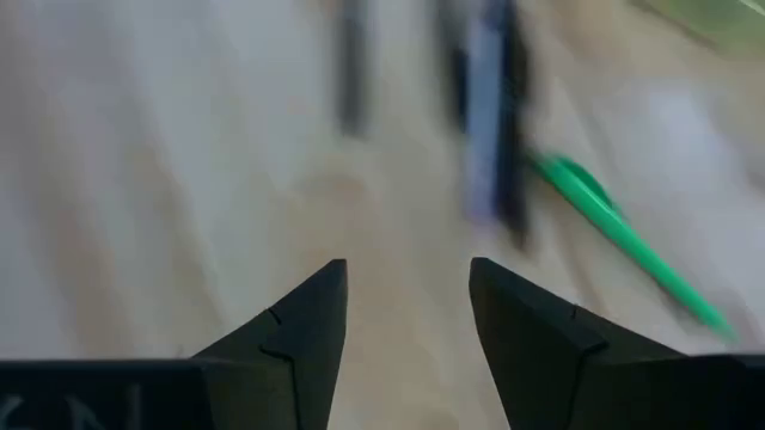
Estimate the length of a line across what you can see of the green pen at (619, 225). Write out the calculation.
Real size ~ 14.5 cm
Opposite edges: (545, 155), (734, 335)
Size in pixels = sqrt((734 - 545)**2 + (335 - 155)**2) = 261 px
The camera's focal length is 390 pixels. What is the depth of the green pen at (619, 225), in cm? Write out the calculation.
Depth = focal length * real size / size in pixels = 390 * 14.5 / 261 = 21.7 cm
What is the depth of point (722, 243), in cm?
21.9
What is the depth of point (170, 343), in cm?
19.3
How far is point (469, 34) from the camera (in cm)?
21.9
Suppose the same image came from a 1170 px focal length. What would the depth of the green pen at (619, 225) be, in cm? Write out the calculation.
Depth = focal length * real size / size in pixels = 1170 * 14.5 / 261 = 65.0 cm
